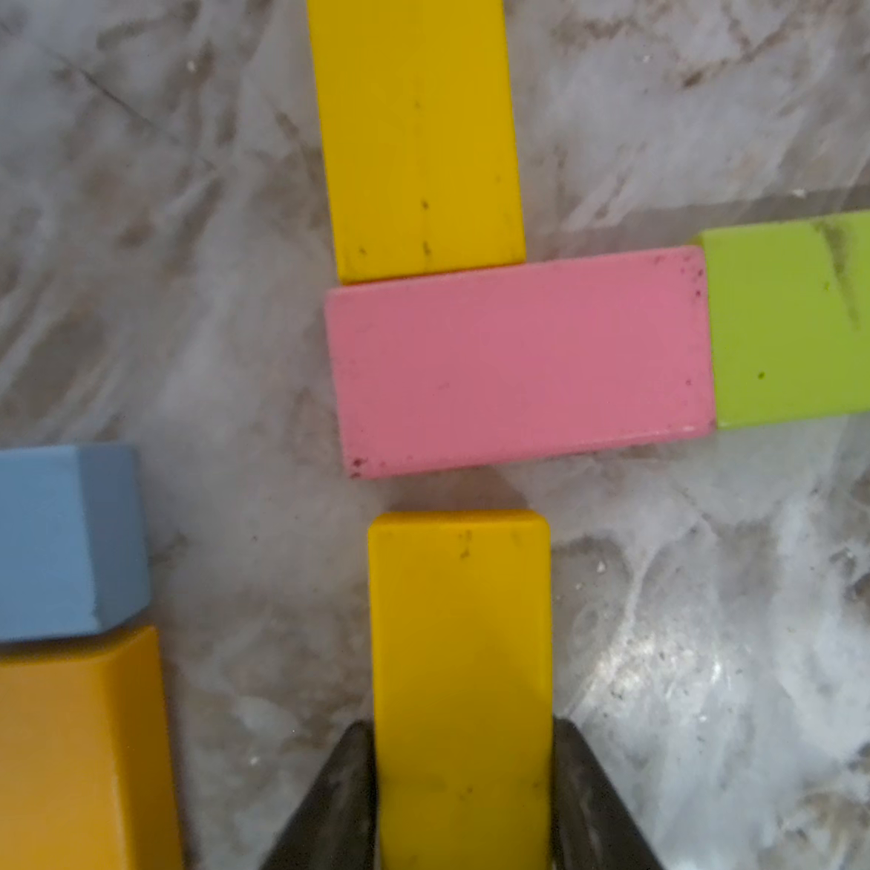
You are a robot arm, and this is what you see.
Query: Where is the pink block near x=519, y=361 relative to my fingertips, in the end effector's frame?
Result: Right 0.01 metres, up 0.07 metres, forward 0.01 metres.
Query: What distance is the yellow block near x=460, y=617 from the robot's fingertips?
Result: 0.03 metres.
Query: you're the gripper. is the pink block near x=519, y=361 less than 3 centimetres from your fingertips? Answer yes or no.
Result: No.
